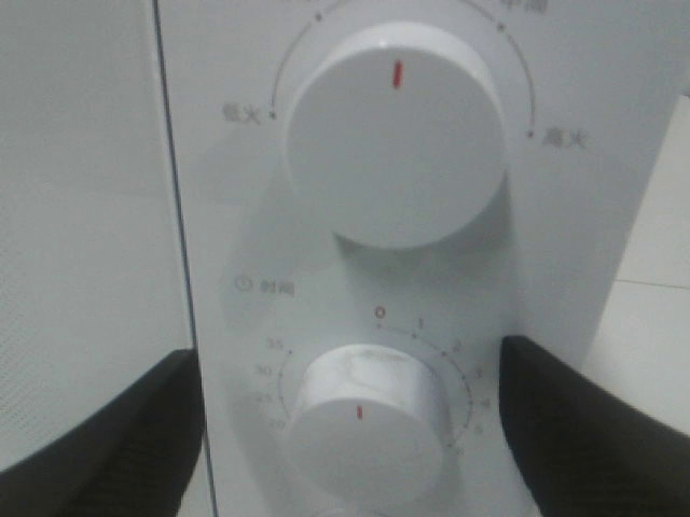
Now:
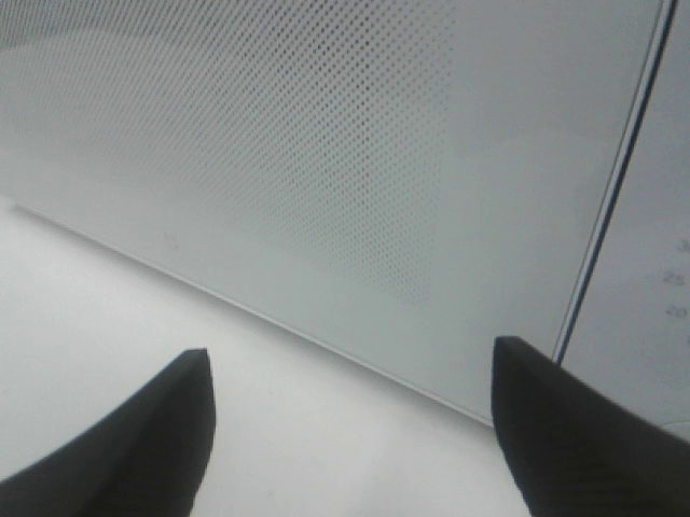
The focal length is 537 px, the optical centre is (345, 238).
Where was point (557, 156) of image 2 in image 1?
[136, 316]
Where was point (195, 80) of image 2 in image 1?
out of view
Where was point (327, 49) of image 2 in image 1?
out of view
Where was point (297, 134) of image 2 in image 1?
out of view
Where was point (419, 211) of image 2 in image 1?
[37, 379]
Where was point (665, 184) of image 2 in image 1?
[226, 331]
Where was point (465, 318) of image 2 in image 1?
hidden
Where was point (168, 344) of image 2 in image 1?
out of view
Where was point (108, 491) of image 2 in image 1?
on the gripper
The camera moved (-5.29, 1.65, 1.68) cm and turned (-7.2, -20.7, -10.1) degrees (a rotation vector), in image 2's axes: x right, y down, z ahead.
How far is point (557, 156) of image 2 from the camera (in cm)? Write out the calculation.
Same point in image 1: (136, 316)
Lens distortion: small
Without the rotation = (136, 316) rotated by (7.2, 20.7, 10.1) degrees = (336, 226)
Shift in x = 336 − 557 = -221 px
Pixels from centre = 336 − 345 = -9 px
Depth = (focal length × move right − pixels from centre × move ahead) / shift = (537 × (-5.29) − (-9) × 1.68) / (-221) = (-2840.73 − (-15.12)) / (-221) = -2825.61 / (-221) = 12.8 cm
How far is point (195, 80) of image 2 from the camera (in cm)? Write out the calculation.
Same point in image 1: out of view, so can't triangulate
Depth by eye ≈ 18.5 cm
